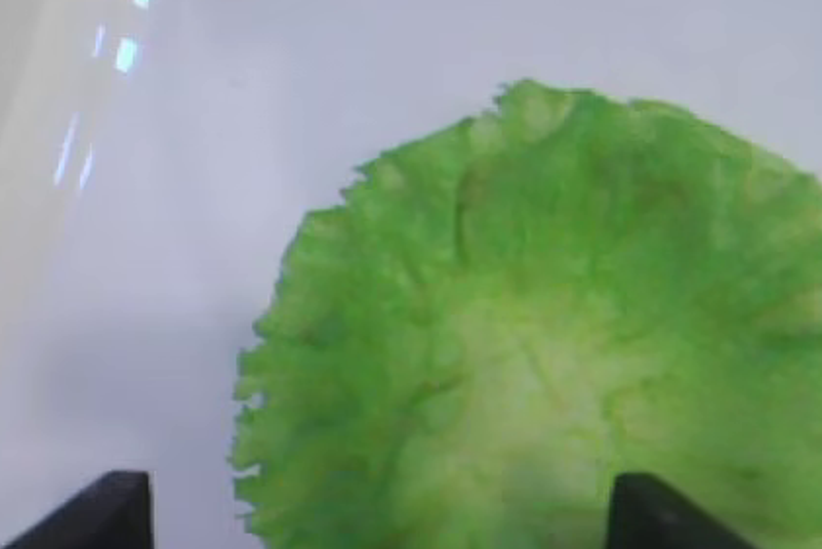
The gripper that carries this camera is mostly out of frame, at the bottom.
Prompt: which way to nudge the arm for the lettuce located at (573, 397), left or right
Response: Right, as far as I can tell.

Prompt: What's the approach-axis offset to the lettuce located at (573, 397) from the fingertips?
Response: Approximately 4.5 centimeters.

